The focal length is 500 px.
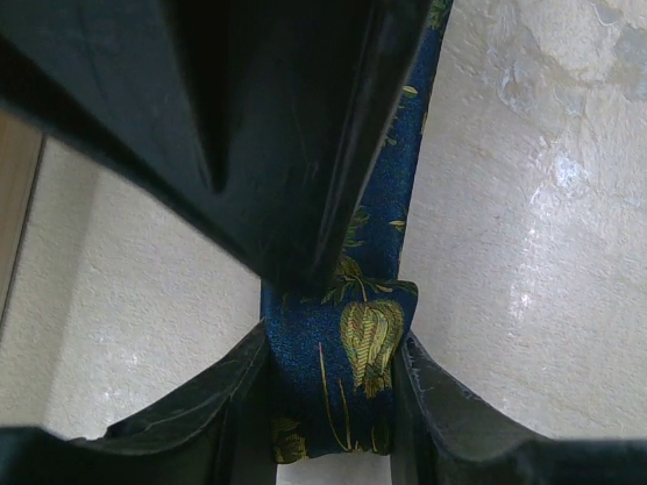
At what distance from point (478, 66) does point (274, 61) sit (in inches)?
4.68

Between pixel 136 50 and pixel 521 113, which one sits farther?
pixel 521 113

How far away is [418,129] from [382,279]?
4.9 centimetres

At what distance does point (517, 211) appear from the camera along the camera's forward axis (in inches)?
6.20

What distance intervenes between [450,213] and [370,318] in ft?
0.180

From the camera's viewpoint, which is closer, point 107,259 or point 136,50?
point 136,50

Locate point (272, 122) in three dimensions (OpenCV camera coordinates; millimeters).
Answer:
(-7, -16, 69)

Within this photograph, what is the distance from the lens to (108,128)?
77 mm

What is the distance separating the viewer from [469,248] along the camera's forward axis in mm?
158

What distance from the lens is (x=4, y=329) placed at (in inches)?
6.50

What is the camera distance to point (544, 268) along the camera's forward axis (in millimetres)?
156

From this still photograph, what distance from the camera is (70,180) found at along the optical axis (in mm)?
166

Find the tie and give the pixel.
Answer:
[346, 348]

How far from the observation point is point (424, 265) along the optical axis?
15.8 centimetres

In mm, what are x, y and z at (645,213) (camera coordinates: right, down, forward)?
(105, -10, 155)

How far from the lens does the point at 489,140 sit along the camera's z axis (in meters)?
0.159

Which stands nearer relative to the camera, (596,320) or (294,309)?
(294,309)

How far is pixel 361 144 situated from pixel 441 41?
11.2cm
